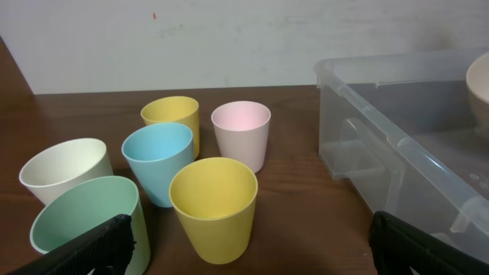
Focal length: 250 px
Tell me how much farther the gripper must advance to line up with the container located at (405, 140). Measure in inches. 3.5
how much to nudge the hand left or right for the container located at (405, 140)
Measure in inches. right by 4.6
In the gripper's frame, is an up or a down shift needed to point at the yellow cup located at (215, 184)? down
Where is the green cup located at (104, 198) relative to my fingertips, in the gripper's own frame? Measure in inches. left by 5.3; down by 3.2; forward by 4.4
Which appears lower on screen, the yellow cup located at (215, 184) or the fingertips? the fingertips
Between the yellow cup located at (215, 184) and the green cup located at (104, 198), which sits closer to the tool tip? yellow cup
